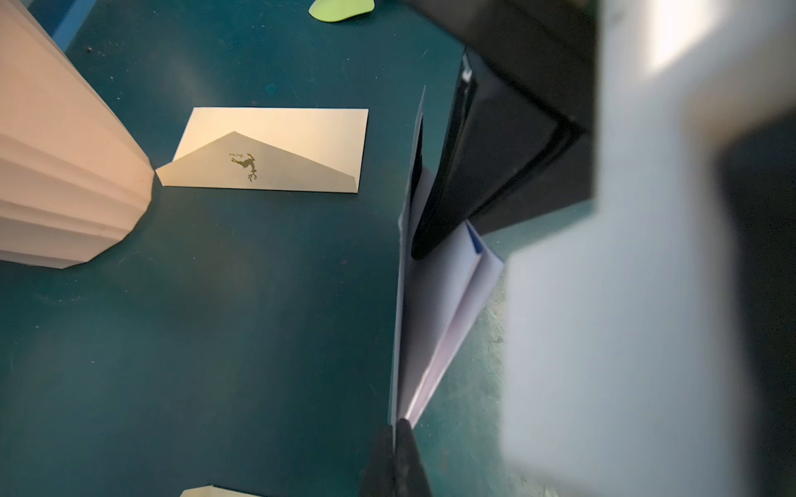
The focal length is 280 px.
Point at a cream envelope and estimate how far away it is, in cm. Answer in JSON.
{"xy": [244, 147], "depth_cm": 27.0}
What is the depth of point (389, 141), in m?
0.31
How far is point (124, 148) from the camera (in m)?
0.24
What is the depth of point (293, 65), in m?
0.36
